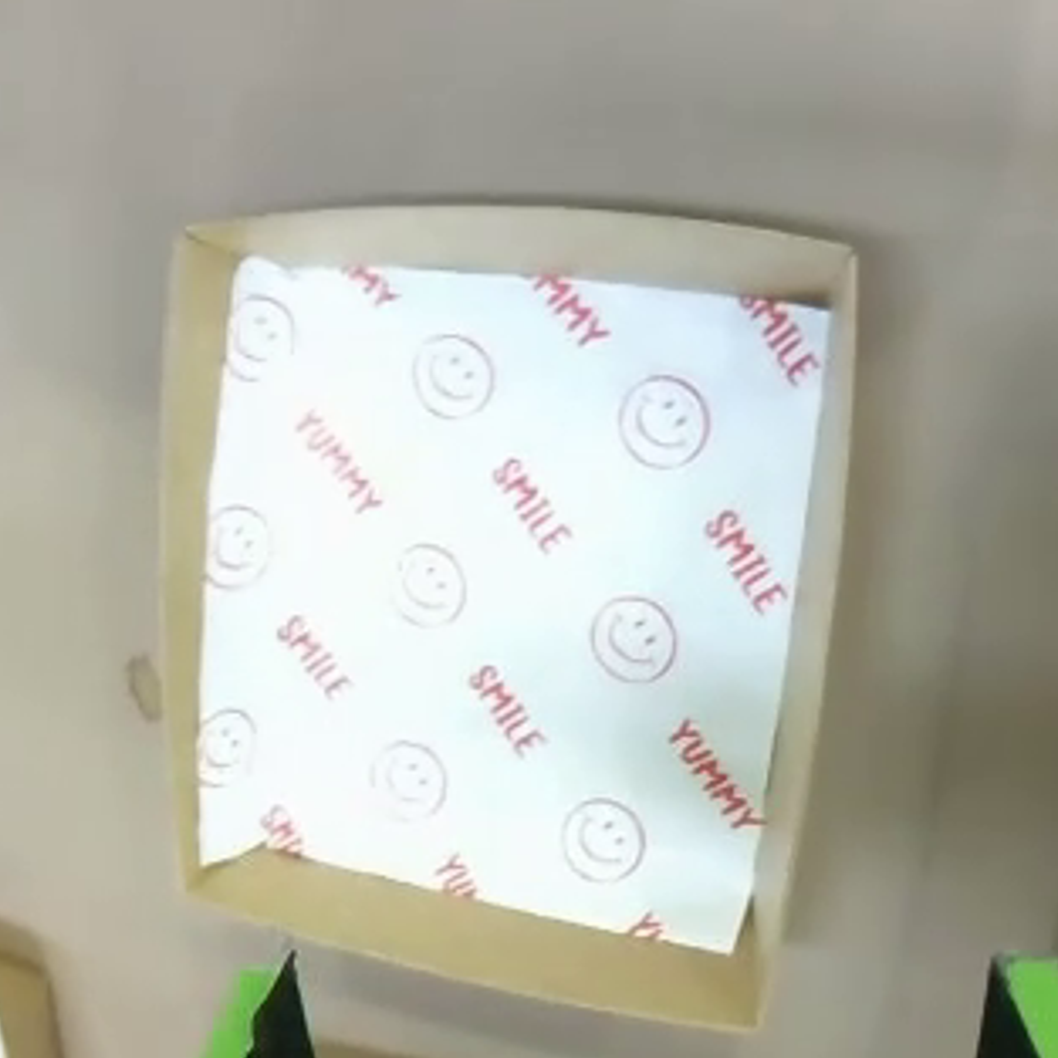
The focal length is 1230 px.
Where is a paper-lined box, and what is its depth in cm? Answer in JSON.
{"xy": [772, 278], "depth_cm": 22.2}
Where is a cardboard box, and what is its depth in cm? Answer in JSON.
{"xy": [410, 927], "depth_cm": 25.5}
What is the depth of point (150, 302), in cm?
26.0
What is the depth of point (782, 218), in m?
0.220
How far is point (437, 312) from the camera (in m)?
0.241
